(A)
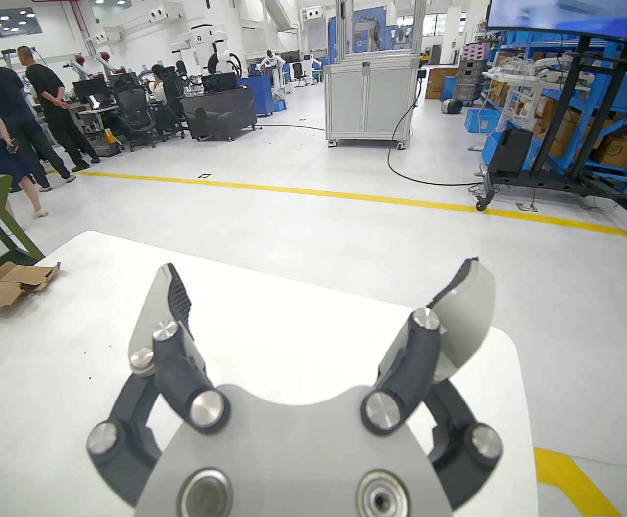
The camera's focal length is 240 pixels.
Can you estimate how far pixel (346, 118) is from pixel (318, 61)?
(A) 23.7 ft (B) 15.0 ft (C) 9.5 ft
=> B
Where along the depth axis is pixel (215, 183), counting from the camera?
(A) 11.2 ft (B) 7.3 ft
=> B
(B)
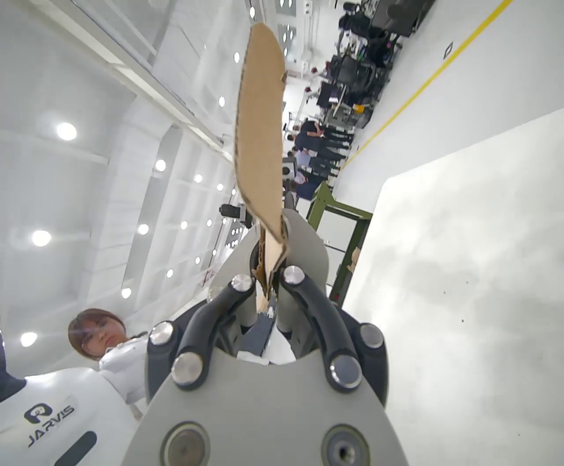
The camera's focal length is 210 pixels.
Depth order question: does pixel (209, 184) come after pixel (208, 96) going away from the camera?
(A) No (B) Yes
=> B
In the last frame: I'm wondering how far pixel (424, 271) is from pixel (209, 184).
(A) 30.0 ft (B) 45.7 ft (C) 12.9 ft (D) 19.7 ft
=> D
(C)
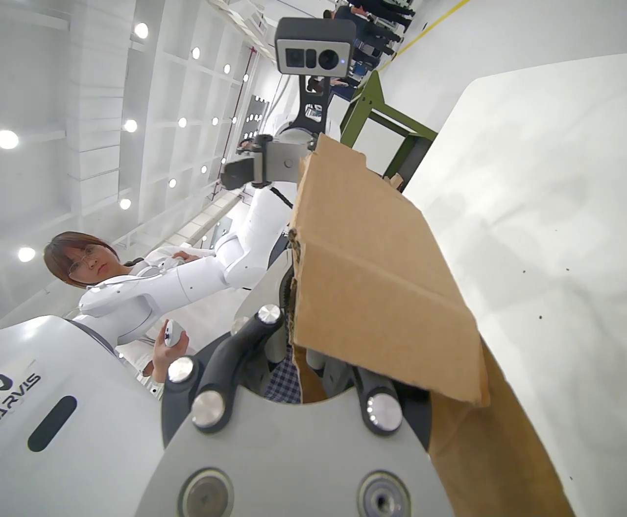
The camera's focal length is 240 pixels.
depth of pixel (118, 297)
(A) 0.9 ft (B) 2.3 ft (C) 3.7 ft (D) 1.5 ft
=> D
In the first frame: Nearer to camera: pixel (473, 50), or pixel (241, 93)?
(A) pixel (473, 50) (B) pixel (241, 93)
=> B
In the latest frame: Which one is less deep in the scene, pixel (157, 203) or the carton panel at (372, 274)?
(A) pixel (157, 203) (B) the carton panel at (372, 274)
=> B
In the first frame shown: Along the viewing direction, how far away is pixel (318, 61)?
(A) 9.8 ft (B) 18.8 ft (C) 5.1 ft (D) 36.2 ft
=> B
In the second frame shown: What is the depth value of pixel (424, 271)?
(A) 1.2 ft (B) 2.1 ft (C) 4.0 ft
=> A
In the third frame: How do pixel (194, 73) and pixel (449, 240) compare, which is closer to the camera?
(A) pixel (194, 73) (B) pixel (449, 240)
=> B
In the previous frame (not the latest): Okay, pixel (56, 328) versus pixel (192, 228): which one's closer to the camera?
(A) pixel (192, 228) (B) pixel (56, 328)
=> B
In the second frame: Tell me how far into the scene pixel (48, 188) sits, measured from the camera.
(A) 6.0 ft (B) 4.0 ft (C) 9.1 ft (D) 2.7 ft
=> C
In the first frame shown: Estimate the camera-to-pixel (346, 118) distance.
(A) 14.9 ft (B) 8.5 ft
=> B
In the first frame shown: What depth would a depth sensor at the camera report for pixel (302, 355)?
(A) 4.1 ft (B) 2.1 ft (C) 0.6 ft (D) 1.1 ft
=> D
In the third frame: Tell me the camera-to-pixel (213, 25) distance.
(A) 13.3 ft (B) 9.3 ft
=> A
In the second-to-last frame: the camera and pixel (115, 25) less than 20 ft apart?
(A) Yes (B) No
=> A
